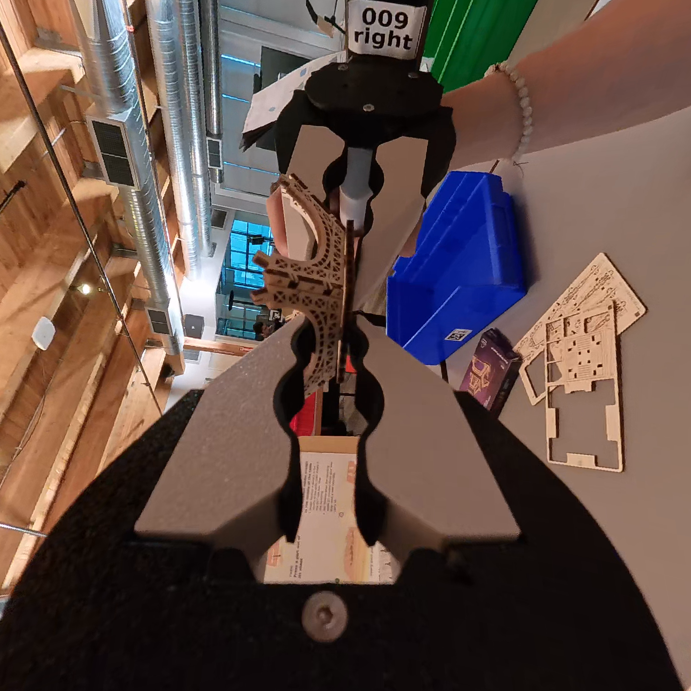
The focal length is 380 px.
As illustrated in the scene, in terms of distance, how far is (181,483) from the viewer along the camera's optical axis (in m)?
0.069

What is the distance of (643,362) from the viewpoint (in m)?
0.354

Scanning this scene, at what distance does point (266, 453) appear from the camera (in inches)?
3.03

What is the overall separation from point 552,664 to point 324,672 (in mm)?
28

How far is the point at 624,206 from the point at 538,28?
0.408 metres

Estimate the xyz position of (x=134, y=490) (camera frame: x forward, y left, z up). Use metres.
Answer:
(0.068, 0.040, -0.027)

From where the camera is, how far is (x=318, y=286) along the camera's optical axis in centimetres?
11.5

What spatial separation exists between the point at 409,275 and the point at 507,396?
0.365m

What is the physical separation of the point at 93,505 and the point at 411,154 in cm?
19.2

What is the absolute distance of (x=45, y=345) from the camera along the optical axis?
10.577 ft

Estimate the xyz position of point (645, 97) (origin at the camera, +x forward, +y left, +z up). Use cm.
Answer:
(27.9, -20.6, 17.0)

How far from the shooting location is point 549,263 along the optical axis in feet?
1.620

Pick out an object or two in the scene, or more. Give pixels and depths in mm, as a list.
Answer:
- blue plastic bin (457, 269): 736 mm
- grey tabletop (680, 250): 339 mm

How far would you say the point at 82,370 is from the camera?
14.066 feet

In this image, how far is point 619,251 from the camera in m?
0.397
